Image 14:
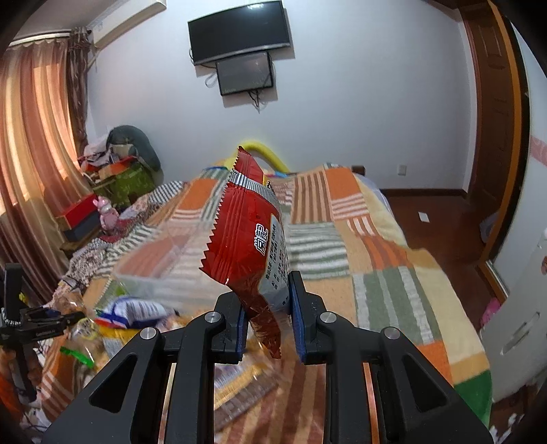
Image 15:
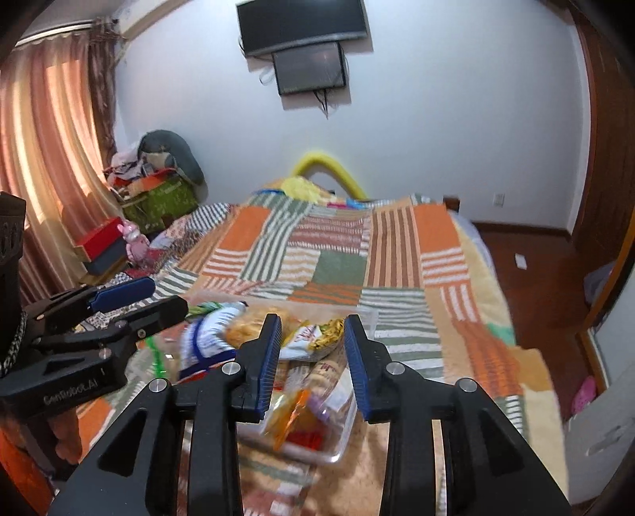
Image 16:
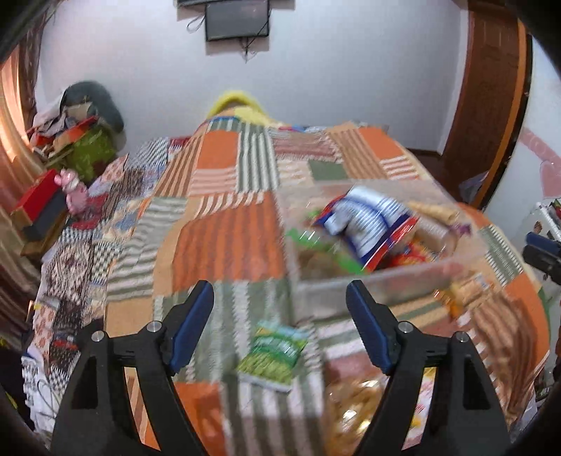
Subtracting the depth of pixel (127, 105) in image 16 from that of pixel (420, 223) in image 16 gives -821 millimetres.
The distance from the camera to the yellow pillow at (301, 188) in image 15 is 835 millimetres.
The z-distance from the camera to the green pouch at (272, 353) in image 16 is 181 millimetres.
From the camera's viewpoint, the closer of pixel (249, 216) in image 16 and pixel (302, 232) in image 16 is pixel (302, 232) in image 16.
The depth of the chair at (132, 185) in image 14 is 1469 millimetres.
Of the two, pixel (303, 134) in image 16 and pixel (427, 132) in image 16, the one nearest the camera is pixel (303, 134) in image 16.
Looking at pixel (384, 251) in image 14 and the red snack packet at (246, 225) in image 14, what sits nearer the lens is the red snack packet at (246, 225) in image 14.
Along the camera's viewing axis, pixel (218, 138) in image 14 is 1562 millimetres out.
